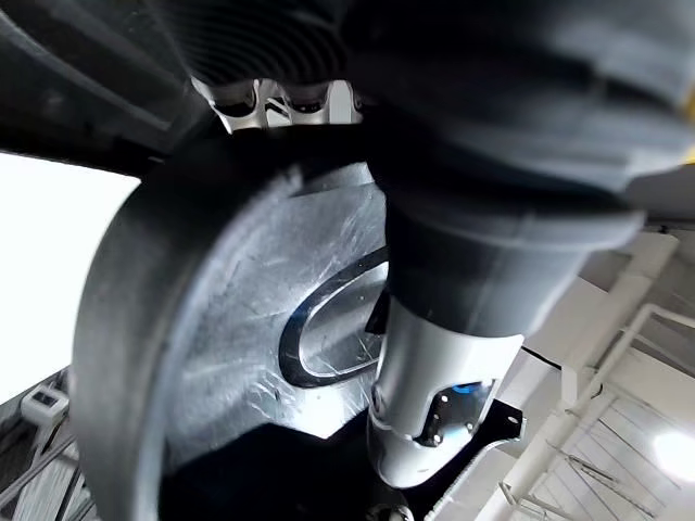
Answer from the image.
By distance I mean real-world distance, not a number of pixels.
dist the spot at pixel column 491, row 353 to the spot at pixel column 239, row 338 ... 12 cm
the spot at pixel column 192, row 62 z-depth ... 8 cm
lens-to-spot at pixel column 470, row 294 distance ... 7 cm
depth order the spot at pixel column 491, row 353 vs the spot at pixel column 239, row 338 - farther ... the spot at pixel column 239, row 338
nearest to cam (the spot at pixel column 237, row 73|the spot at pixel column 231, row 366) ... the spot at pixel column 237, row 73
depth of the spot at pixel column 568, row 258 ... 6 cm
